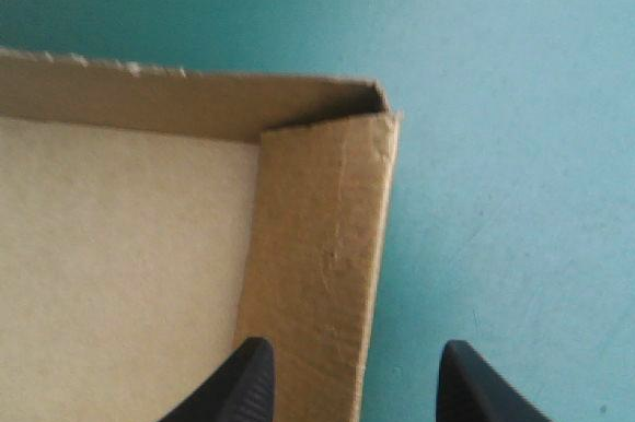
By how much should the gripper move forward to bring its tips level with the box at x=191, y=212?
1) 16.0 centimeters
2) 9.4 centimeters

1

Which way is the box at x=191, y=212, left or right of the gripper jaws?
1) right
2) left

2

